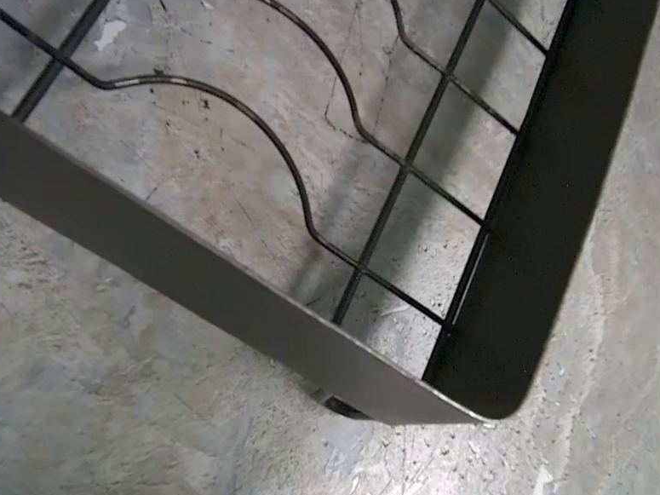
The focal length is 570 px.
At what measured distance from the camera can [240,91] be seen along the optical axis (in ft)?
0.613

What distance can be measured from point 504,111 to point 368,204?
0.241 feet

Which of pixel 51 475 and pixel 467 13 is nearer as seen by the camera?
pixel 51 475

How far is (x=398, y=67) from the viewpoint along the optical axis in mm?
210

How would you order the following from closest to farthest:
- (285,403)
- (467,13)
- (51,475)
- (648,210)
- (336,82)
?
(51,475), (285,403), (336,82), (467,13), (648,210)

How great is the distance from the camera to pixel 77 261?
0.163 meters

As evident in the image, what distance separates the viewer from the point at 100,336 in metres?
0.161

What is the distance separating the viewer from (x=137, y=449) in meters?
0.157

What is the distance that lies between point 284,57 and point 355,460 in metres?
0.122

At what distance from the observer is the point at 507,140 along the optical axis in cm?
22.6

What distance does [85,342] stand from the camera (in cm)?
15.9

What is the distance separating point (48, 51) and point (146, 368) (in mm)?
83

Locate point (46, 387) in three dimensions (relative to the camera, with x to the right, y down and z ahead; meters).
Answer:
(-0.073, 0.035, 0.153)

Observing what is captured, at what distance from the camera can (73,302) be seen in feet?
0.526

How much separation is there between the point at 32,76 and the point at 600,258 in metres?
0.210

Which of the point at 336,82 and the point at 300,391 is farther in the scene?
the point at 336,82

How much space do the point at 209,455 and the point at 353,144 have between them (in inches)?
4.07

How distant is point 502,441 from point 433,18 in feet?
0.482

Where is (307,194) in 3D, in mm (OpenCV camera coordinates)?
(-6, -14, 189)

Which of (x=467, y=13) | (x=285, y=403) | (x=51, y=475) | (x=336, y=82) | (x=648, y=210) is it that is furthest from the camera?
(x=648, y=210)

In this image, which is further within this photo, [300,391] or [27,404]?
[300,391]

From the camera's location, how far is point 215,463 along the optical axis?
0.535 ft

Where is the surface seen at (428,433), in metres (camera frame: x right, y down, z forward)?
(0.034, 0.061, 0.189)
